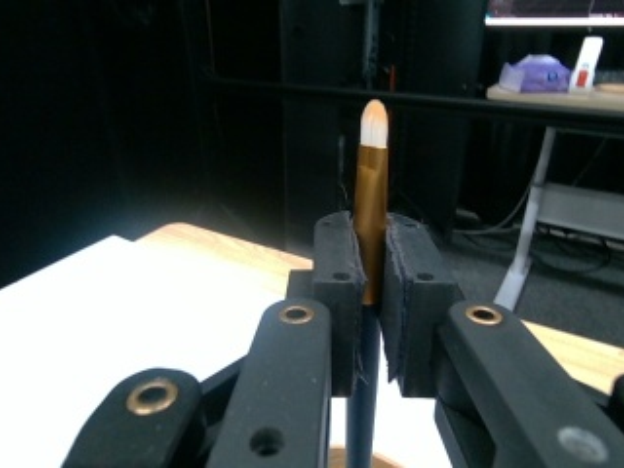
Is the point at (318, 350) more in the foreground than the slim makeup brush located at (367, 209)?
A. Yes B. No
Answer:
A
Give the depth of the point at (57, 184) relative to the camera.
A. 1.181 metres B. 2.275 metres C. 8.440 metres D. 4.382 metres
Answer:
A
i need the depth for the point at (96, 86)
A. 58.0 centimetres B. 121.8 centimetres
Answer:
B
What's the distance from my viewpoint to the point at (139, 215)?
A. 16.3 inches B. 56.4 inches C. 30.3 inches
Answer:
B
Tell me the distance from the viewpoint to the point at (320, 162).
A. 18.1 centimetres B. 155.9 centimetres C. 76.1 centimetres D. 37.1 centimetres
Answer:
B
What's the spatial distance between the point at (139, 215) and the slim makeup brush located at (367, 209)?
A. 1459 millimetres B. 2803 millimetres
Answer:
A
